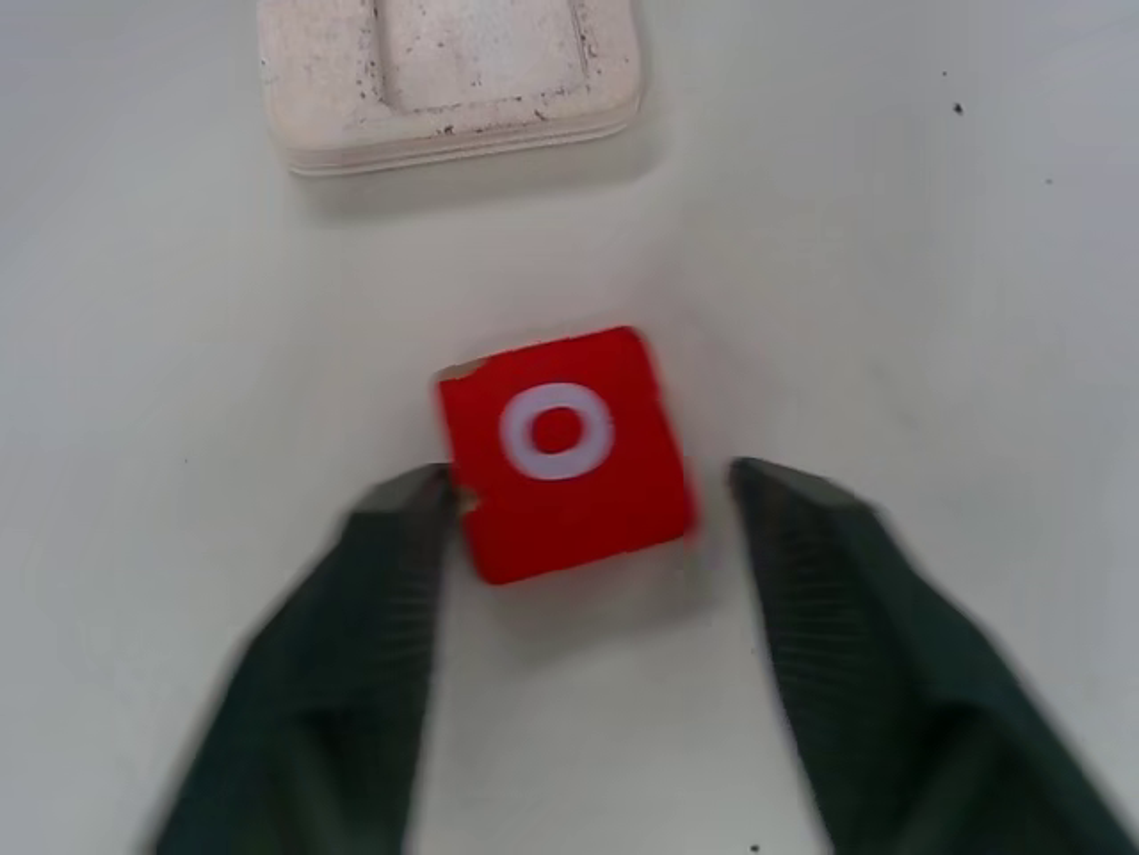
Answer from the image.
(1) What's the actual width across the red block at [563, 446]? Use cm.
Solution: about 3 cm
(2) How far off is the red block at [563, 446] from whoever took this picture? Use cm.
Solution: about 10 cm
